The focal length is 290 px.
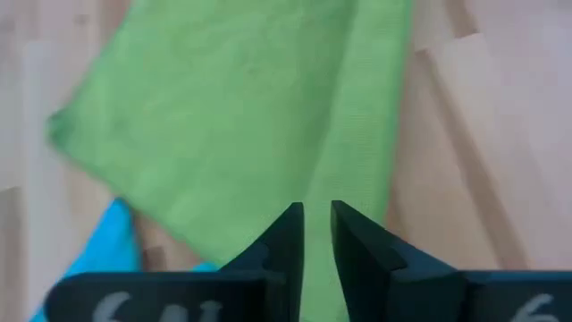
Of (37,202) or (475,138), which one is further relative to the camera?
(37,202)

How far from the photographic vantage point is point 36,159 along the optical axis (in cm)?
26.2

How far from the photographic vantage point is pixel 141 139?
24.1 cm

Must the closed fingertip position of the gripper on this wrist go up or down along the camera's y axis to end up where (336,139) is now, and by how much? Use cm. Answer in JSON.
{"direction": "up", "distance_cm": 3.6}

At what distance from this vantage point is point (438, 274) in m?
0.06

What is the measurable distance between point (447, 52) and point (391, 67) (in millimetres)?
42

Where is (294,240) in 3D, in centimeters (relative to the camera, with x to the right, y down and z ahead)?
(0.1, 1.9, 7.4)

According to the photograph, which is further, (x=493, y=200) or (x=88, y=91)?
(x=88, y=91)

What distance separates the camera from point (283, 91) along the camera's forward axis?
0.23 m

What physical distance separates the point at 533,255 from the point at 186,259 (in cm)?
23.2

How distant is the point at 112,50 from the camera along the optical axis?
0.871 ft

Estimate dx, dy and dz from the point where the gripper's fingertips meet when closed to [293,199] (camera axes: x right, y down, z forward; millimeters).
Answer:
(-7, 7, 99)

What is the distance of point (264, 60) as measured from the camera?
23.3 cm

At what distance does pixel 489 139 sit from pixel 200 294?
0.22 meters

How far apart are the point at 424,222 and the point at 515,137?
0.08 metres

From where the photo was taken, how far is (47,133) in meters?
0.26

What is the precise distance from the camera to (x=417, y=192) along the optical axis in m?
0.20

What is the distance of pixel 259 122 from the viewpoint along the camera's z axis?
225 mm

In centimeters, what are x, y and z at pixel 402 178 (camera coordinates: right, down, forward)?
(7.9, 1.0, 19.9)

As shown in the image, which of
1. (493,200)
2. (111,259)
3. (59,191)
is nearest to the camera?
(493,200)

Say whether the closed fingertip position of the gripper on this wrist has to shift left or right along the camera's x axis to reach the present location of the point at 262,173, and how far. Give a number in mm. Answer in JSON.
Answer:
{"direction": "left", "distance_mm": 30}

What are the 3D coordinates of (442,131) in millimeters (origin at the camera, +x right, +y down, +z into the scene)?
(107, -22, 200)

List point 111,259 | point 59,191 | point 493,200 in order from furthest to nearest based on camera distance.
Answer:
point 59,191 > point 111,259 > point 493,200

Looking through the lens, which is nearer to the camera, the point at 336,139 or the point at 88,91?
the point at 336,139

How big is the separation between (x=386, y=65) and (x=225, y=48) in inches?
5.14

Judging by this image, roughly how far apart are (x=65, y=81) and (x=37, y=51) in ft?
0.18

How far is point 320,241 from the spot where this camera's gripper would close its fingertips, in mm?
86
